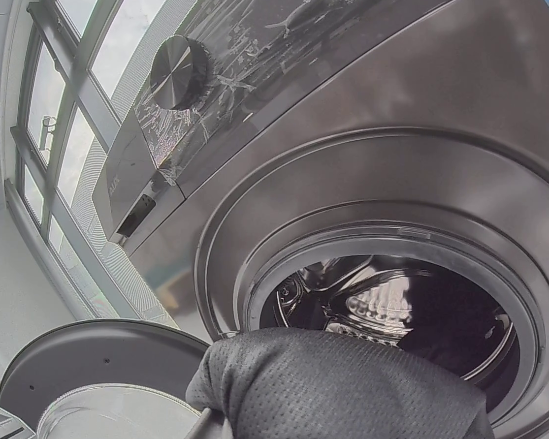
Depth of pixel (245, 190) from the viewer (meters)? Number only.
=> 0.215
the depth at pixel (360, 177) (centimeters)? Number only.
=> 17.4
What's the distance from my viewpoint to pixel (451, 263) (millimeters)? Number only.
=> 158
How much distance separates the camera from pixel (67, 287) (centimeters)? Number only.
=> 276.9
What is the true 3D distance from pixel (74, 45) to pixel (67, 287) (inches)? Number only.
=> 120.3
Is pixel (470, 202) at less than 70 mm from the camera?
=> no
